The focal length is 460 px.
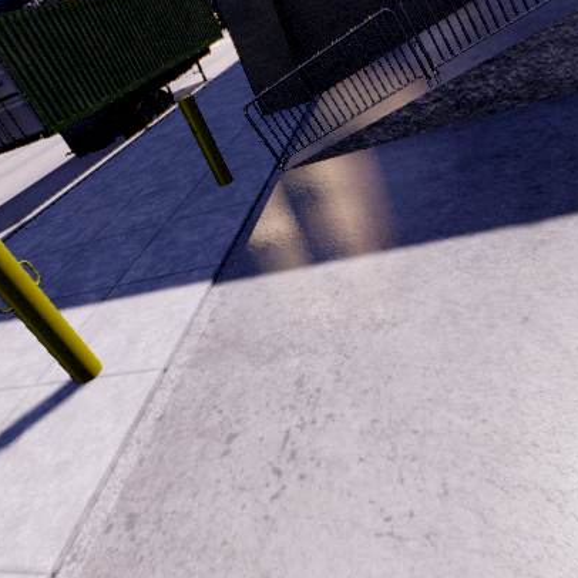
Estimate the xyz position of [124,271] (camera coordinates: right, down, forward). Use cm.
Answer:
(-174, -22, 496)

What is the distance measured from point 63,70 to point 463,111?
9.41 meters

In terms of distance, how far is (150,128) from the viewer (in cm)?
1174

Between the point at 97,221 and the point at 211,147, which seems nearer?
the point at 211,147

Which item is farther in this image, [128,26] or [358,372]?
[128,26]

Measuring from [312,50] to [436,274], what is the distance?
642cm

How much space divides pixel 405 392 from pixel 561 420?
720 millimetres

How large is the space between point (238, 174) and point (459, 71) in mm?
3053

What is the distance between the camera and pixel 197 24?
15970mm

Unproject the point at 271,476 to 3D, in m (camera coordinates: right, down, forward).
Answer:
(-0.08, 0.90, 2.37)

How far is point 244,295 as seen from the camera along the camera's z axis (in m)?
3.76

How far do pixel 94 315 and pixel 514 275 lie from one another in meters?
3.61

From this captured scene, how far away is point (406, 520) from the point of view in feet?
6.41

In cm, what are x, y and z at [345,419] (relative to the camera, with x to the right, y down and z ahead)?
(30, 66, 245)

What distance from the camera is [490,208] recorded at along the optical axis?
338cm

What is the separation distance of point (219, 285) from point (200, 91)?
12.2 m

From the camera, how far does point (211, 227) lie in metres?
5.03

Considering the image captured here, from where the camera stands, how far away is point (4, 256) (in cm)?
302

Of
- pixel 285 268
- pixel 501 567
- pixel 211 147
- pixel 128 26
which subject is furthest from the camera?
pixel 128 26

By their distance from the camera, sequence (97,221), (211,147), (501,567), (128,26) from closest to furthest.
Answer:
1. (501,567)
2. (211,147)
3. (97,221)
4. (128,26)

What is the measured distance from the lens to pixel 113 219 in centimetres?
657

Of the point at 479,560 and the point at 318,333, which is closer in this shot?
the point at 479,560

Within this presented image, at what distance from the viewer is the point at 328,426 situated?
8.06ft
